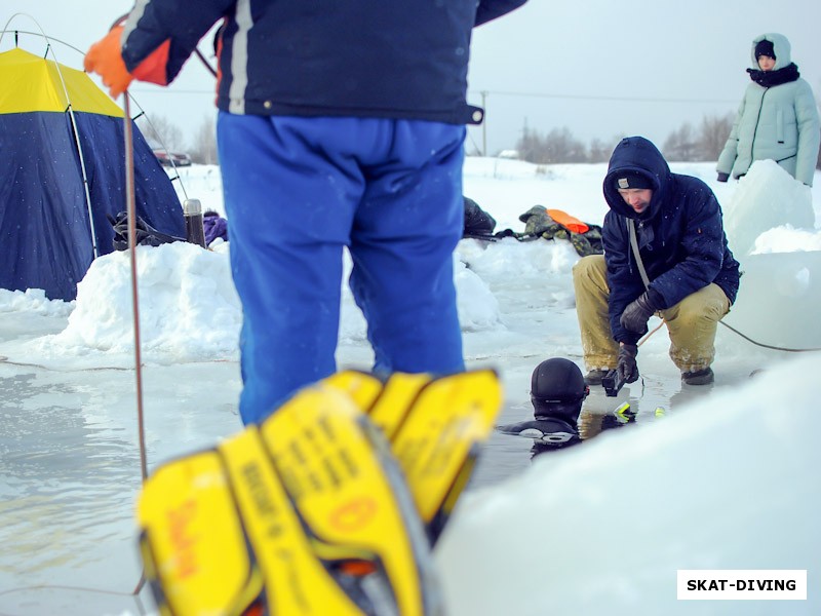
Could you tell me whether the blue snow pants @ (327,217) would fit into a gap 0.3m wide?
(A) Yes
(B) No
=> (B)
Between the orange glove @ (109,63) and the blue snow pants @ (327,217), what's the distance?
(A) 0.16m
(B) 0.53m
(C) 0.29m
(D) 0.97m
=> (B)
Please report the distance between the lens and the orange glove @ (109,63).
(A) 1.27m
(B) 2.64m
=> (B)
